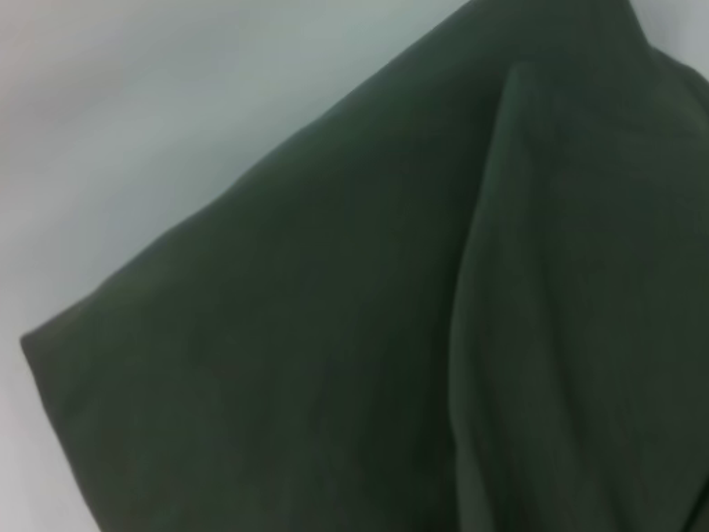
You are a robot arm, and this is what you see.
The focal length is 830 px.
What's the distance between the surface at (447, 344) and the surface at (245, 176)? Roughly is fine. about 9 centimeters
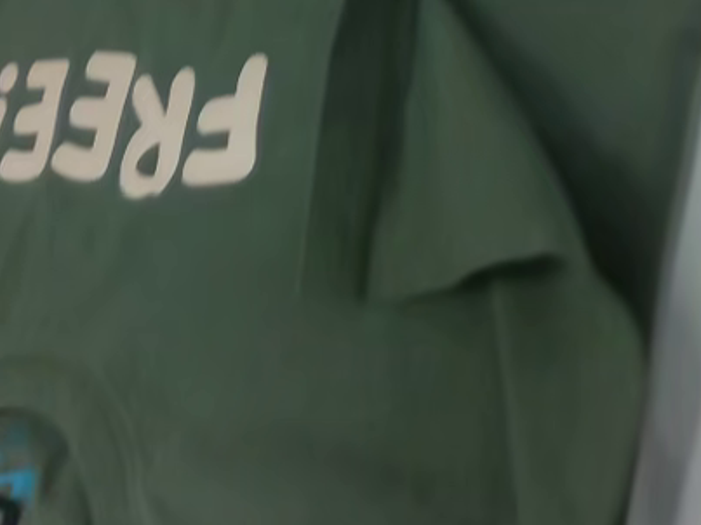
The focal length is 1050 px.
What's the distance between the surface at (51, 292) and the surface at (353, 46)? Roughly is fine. about 17 centimeters
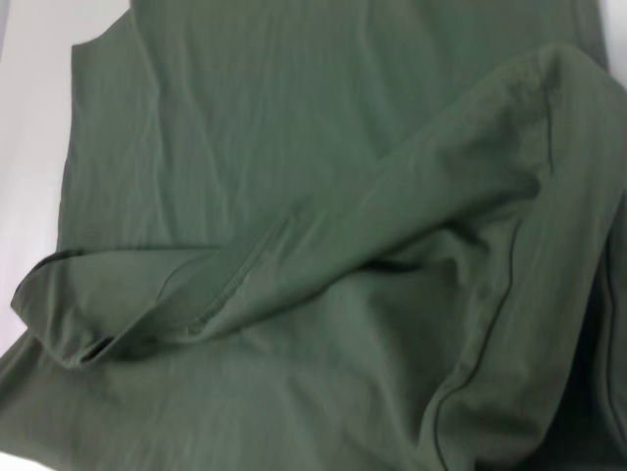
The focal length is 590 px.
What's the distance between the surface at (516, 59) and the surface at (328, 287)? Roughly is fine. about 15 centimeters
